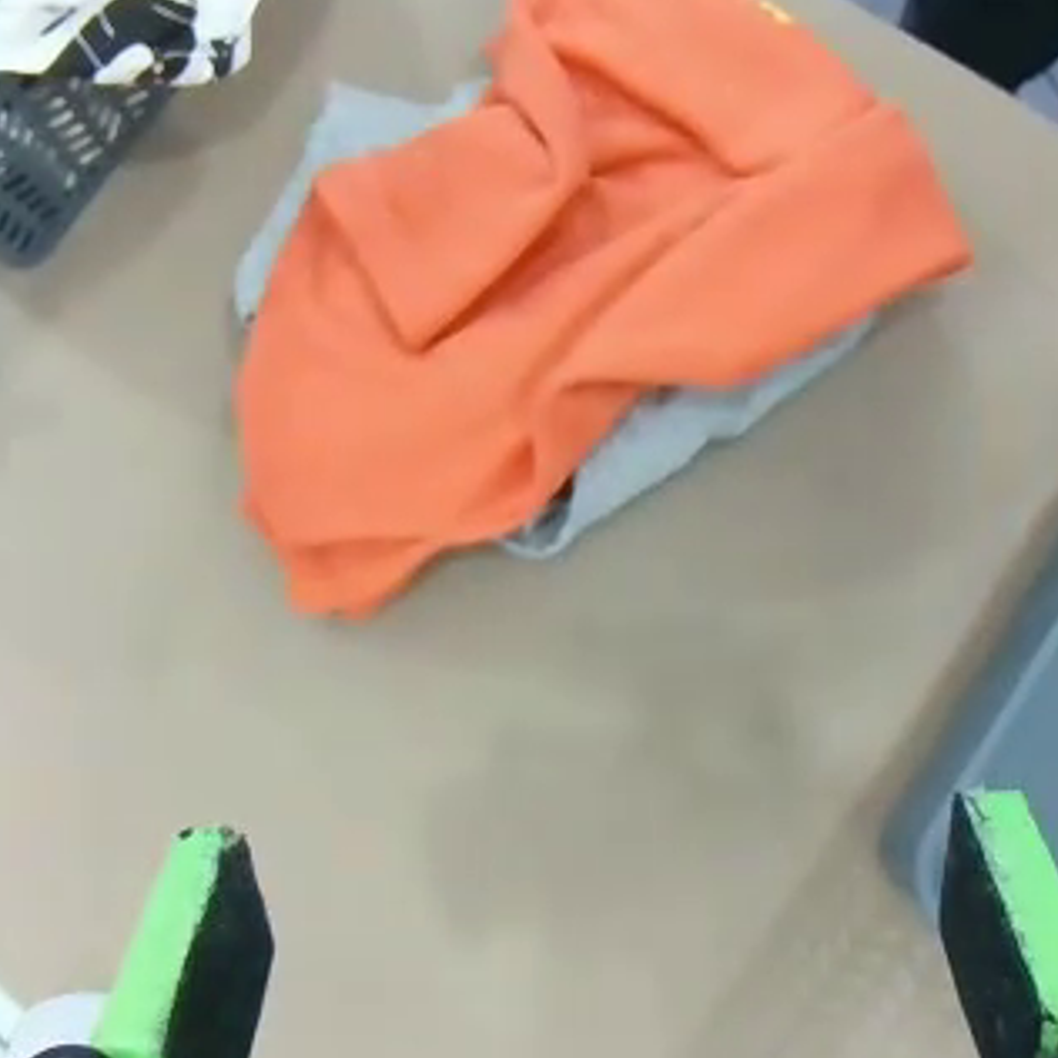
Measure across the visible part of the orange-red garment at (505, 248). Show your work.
Actual size: about 27.5 cm
Endpoints: (235, 407), (834, 57)
Size in pixels = sqrt((834 - 235)^2 + (407 - 57)^2) = 694 px
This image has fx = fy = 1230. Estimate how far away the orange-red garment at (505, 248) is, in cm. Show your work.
Distance = focal length * actual size / size in pixels = 1230 * 27.5 / 694 = 48.7 cm
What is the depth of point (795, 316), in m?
0.424
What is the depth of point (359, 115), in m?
0.513
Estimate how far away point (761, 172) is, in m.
0.455
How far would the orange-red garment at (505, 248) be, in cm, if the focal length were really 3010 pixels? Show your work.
Distance = focal length * actual size / size in pixels = 3010 * 27.5 / 694 = 119.3 cm
